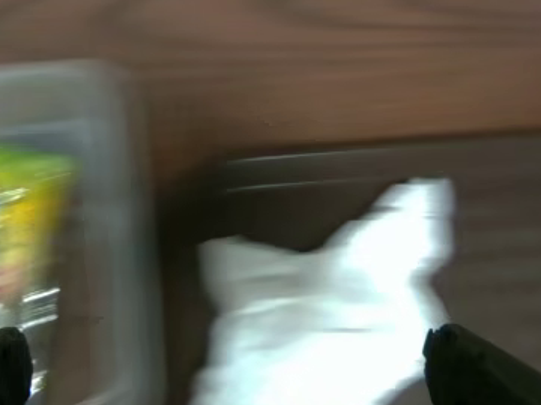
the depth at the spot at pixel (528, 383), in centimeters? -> 7.4 centimeters from the camera.
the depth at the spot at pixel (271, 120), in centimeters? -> 29.3 centimeters from the camera.
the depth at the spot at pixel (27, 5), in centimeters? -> 30.5 centimeters from the camera.
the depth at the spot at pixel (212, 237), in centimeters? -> 25.6 centimeters from the camera.
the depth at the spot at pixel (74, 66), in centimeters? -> 29.1 centimeters from the camera.
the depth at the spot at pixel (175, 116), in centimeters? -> 28.6 centimeters from the camera.
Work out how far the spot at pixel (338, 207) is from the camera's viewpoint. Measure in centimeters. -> 27.3 centimeters.
